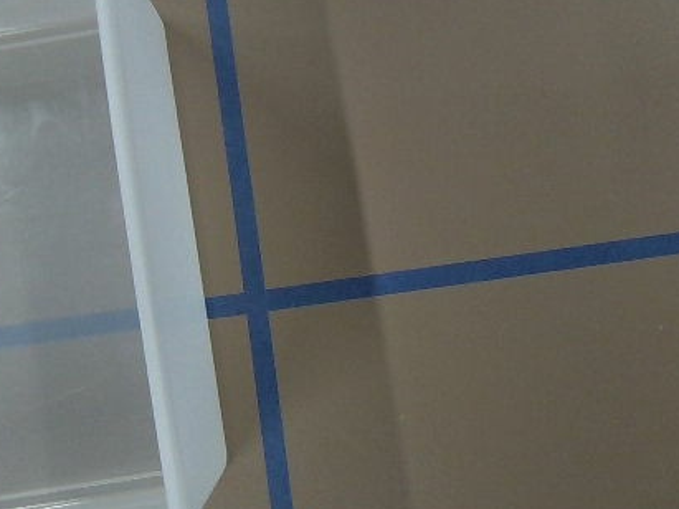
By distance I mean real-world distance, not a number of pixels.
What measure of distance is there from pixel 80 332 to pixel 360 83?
17.3 centimetres

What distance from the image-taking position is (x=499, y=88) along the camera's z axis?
0.353 metres

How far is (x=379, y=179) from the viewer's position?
0.355 m

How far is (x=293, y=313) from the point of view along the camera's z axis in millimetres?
355

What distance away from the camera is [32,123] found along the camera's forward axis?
14.61 inches

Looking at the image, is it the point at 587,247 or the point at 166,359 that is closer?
the point at 166,359

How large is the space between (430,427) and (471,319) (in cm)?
5.2

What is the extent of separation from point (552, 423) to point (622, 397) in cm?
3.4

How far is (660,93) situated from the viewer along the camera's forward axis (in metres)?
0.346

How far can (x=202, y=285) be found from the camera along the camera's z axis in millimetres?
360

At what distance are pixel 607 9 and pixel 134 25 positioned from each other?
0.211 metres

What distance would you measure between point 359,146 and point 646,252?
141mm

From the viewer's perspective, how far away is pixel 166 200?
0.314 m

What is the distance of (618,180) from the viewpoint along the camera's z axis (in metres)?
0.345

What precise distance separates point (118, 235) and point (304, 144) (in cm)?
9.6

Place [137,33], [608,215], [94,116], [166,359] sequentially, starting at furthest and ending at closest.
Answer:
[94,116]
[608,215]
[137,33]
[166,359]

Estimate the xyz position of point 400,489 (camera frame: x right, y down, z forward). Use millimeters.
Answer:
(28, 106, 346)

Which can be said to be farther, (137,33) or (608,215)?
(608,215)

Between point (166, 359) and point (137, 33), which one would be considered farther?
point (137, 33)

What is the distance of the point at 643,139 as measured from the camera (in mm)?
345

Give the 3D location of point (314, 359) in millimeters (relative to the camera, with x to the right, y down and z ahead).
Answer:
(-11, 48, 353)

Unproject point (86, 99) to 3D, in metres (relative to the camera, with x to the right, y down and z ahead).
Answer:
(-0.118, -0.072, 0.369)

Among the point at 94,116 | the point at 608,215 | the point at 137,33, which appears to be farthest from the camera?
the point at 94,116
